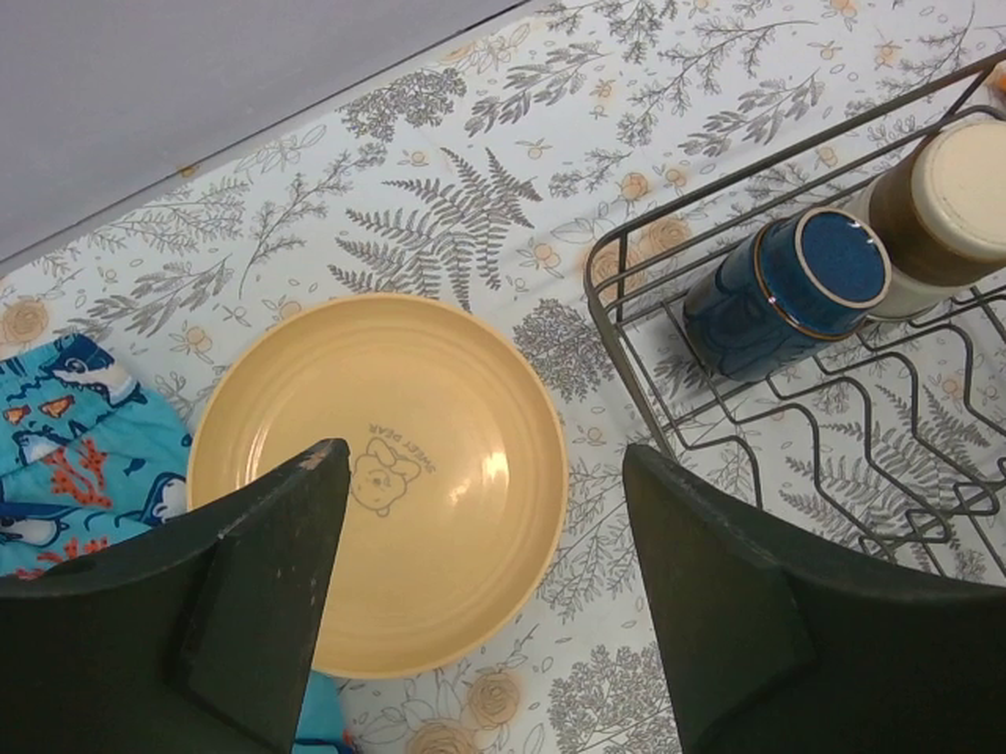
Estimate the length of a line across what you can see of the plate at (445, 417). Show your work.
Actual span ≈ 19.7 cm
Edges: (275, 329), (505, 622)
Apparent span = √((505 − 275)² + (622 − 329)²) = 372 px
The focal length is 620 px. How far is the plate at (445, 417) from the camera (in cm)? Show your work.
Distance = focal length × actual span ÷ apparent span = 620 × 19.7 ÷ 372 = 32.8 cm
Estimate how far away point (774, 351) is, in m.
0.29
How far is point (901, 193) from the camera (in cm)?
28.0
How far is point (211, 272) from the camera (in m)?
0.37
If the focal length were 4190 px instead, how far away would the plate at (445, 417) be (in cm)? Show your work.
Distance = focal length × actual span ÷ apparent span = 4190 × 19.7 ÷ 372 = 221.9 cm
